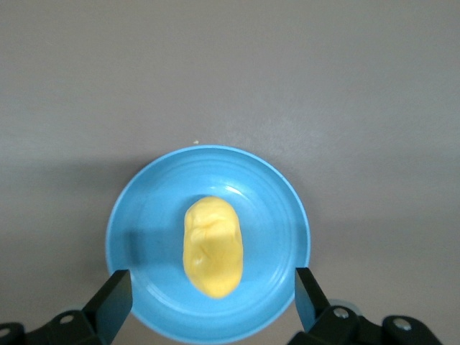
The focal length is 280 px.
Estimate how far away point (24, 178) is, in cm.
27.8
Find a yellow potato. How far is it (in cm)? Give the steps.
Pixel: (213, 242)
Opposite edges: (213, 196), (213, 297)
Size in pixels = 297 - 196 = 101 px
Actual size: about 8.7 cm
Distance = focal length * actual size / size in pixels = 280 * 8.7 / 101 = 24.1 cm
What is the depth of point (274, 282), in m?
0.281
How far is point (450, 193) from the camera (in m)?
0.301
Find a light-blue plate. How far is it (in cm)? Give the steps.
Pixel: (144, 241)
Opposite edges: (160, 158), (259, 330)
Size in pixels = sqrt((259 - 160)^2 + (330 - 158)^2) = 198 px
Actual size: about 19.5 cm
Distance = focal length * actual size / size in pixels = 280 * 19.5 / 198 = 27.6 cm
